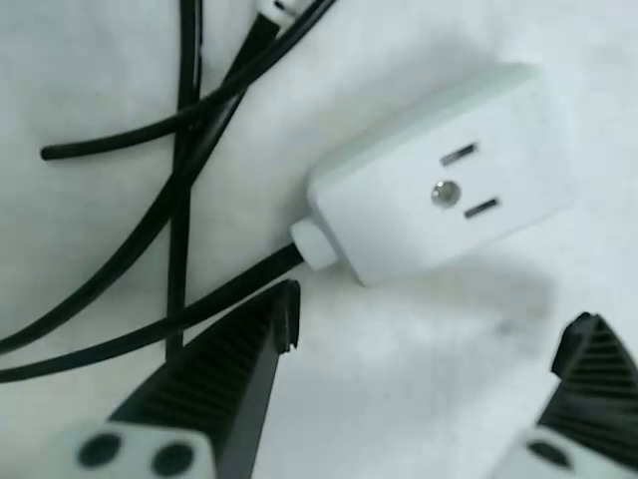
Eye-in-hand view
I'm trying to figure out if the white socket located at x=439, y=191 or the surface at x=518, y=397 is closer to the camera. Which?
The nearer one is the white socket located at x=439, y=191.
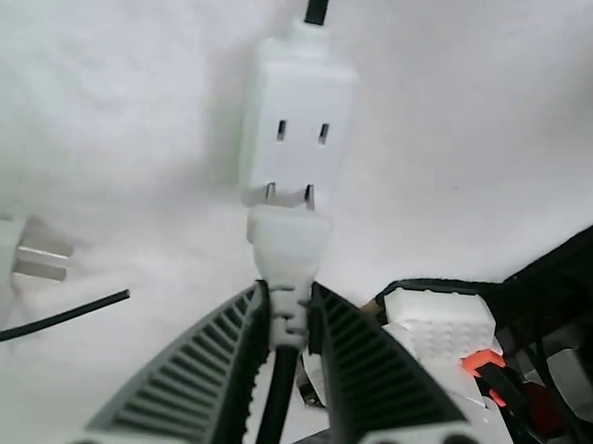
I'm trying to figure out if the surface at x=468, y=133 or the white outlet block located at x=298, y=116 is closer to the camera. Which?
The nearer one is the white outlet block located at x=298, y=116.
